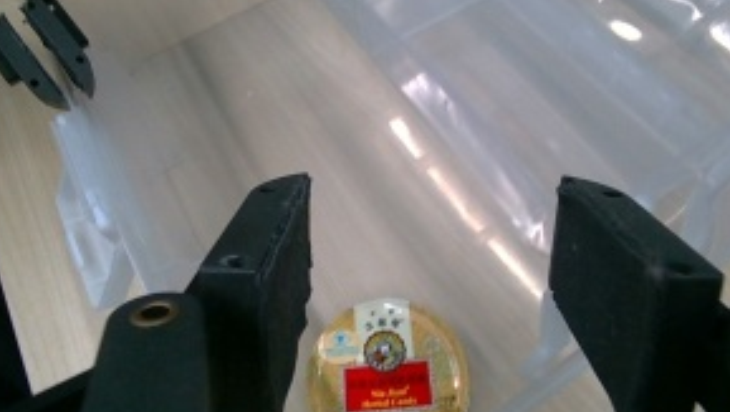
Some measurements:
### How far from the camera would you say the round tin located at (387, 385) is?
about 23.3 cm

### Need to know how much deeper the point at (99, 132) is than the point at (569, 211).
about 13.6 cm

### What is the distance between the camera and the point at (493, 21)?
about 35.6 cm

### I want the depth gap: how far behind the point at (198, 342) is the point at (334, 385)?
about 17.3 cm

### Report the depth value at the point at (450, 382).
about 23.0 cm

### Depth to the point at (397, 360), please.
about 23.7 cm

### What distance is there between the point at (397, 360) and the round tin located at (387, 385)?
about 1.1 cm

